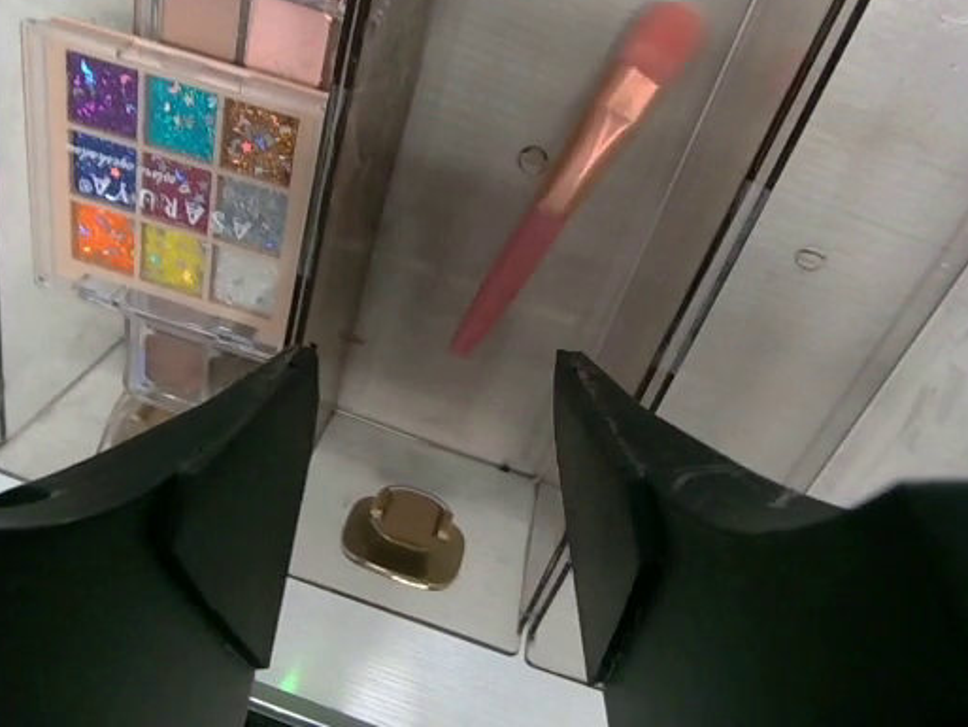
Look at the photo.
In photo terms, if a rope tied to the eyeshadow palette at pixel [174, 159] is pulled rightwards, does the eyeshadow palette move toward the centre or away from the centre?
toward the centre
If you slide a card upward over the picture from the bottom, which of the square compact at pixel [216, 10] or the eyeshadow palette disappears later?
the square compact
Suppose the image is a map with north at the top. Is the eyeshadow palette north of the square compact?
no
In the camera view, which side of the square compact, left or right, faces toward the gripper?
right
